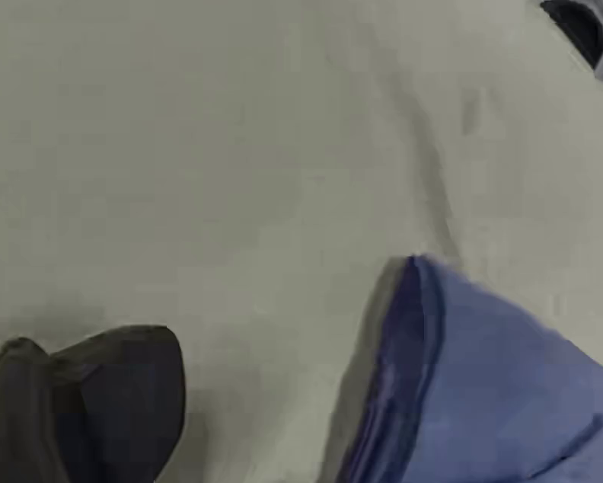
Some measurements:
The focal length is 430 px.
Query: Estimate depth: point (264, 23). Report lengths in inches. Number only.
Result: 8.1
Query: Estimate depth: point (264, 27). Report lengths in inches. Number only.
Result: 8.1
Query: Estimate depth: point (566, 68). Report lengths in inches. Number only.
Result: 26.7
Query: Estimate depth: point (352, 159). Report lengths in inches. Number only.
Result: 8.4
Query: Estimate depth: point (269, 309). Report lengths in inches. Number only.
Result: 6.4
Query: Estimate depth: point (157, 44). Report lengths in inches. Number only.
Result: 6.4
